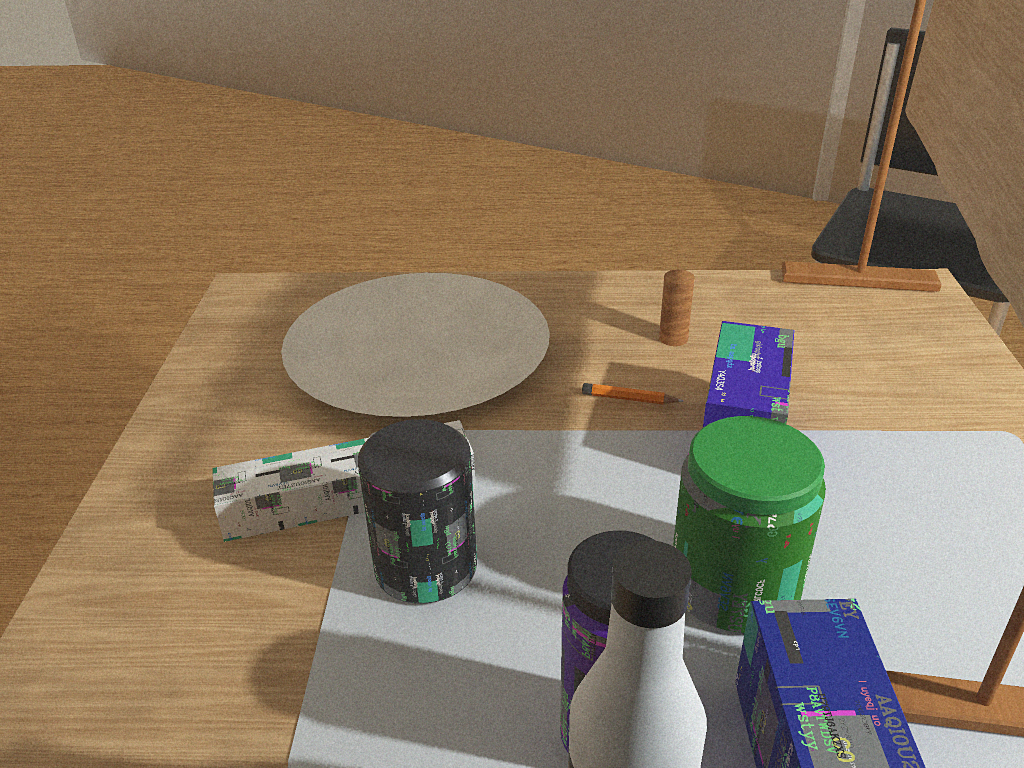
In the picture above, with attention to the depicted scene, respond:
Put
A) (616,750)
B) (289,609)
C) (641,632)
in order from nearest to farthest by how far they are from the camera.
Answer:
(641,632) < (616,750) < (289,609)

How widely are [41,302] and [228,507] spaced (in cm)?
257.0

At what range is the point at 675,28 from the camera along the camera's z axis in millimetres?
3342

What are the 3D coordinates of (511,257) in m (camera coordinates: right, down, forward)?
(-0.002, -0.420, 3.076)

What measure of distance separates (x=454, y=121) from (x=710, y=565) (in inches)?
145.44

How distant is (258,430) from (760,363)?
42.9 cm

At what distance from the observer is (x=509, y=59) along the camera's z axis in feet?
12.293

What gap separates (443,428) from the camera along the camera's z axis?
0.624 metres

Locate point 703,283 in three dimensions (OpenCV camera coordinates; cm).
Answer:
(20.8, -10.9, 100.6)

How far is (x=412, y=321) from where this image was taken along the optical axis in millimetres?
942

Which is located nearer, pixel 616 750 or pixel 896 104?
pixel 616 750

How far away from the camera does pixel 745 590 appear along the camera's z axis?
58.6 centimetres

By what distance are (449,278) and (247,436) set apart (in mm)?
295

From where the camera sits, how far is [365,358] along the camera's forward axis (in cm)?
88.8

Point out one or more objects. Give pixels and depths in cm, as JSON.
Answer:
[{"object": "jar", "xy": [747, 516], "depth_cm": 55.6}, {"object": "pencil", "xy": [628, 394], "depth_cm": 82.8}]

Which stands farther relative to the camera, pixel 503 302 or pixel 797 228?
pixel 797 228

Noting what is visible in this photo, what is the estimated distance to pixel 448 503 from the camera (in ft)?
1.949

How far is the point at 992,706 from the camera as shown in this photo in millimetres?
552
